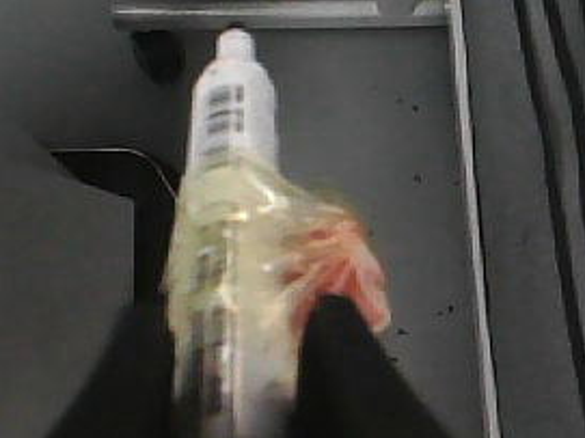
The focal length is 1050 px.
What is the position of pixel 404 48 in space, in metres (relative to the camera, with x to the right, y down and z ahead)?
(0.122, -0.184, 1.134)

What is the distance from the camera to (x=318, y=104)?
3.695 feet

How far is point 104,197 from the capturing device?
2.846 ft

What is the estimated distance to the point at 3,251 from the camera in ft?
2.215

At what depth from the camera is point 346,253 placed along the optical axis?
129 mm

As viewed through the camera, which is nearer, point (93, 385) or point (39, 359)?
point (93, 385)

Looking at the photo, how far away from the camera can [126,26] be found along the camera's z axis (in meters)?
1.115

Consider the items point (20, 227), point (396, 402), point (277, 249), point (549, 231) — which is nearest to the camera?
point (396, 402)

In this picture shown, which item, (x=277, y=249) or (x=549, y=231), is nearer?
(x=277, y=249)

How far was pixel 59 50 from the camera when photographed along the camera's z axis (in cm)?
116.2

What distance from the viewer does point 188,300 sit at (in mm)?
114

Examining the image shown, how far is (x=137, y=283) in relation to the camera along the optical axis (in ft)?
3.093

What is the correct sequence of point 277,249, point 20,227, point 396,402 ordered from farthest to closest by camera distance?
point 20,227
point 277,249
point 396,402

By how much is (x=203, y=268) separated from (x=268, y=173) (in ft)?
0.064

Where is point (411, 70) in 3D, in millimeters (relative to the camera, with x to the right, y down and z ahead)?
(128, -159, 1128)

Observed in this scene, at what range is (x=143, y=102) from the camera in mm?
1142

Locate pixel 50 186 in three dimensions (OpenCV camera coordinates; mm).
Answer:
(-174, -23, 758)

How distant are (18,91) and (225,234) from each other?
1.083 m

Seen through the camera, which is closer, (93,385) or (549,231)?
(93,385)

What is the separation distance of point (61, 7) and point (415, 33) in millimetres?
400

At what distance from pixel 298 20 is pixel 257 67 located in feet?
3.206
